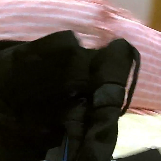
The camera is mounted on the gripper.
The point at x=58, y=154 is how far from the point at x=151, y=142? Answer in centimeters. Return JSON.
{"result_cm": 40}
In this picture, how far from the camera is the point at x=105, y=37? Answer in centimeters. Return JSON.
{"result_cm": 55}
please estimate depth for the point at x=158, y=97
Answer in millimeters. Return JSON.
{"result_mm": 561}
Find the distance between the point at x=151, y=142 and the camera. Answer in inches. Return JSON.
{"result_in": 15}
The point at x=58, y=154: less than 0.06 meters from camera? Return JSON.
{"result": false}
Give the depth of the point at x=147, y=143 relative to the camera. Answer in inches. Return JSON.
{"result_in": 15}
